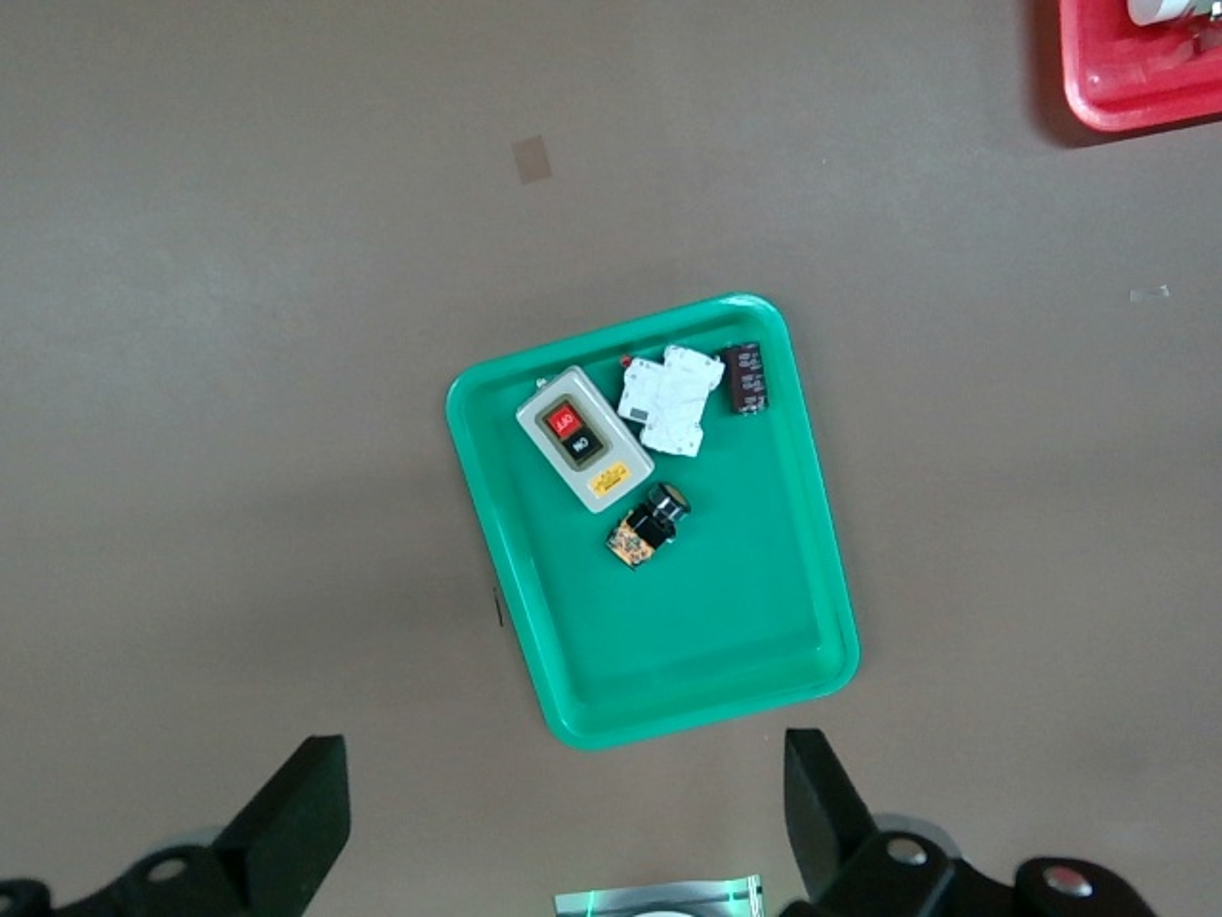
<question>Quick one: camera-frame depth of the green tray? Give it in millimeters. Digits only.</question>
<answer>622</answer>
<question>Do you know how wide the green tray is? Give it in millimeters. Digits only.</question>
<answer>264</answer>
